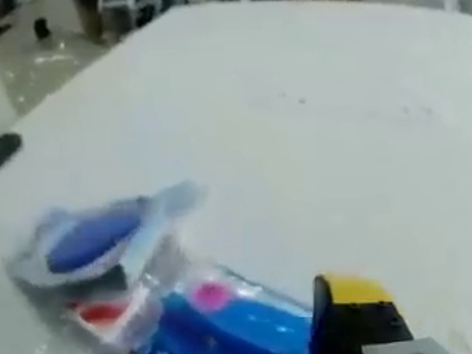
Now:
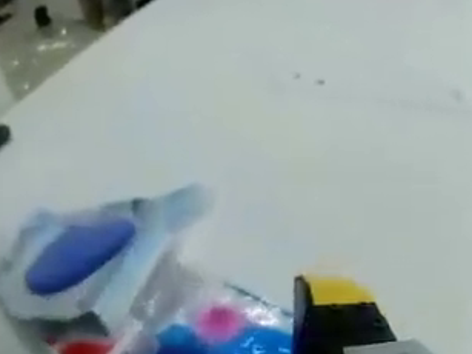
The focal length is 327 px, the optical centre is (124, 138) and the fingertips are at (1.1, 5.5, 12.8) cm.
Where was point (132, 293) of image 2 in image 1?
[137, 271]
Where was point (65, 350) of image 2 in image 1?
[82, 319]
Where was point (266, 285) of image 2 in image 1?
[252, 269]
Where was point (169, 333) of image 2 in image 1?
[169, 301]
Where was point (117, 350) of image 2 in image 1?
[124, 319]
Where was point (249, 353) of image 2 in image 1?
[234, 315]
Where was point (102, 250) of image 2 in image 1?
[111, 237]
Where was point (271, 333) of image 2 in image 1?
[252, 304]
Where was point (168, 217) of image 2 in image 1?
[166, 210]
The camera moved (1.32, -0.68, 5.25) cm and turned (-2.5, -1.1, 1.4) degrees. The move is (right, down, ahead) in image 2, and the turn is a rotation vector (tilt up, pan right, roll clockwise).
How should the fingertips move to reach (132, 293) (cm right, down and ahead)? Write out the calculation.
Match in image 1: (137, 271)
Lens distortion: too large to triangulate
Estimated depth ≈ 13.2 cm
Right of the camera ≈ 0.3 cm
Down from the camera ≈ 6.8 cm
Offset = (right, down, depth) − fingertips = (0.3, 6.8, 13.2) − (1.1, 5.5, 12.8) = (-0.8, 1.3, 0.4) cm
Between the fingers? maybe
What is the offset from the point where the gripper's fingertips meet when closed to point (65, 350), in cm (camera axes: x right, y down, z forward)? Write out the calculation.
Match in image 1: (82, 319)
Lens distortion: too large to triangulate
Estimated depth ≈ 15.3 cm
Right of the camera ≈ -3.3 cm
Down from the camera ≈ 11.8 cm
Offset = (right, down, depth) − fingertips = (-3.3, 11.8, 15.3) − (1.1, 5.5, 12.8) = (-4.4, 6.3, 2.5) cm
Between the fingers? no
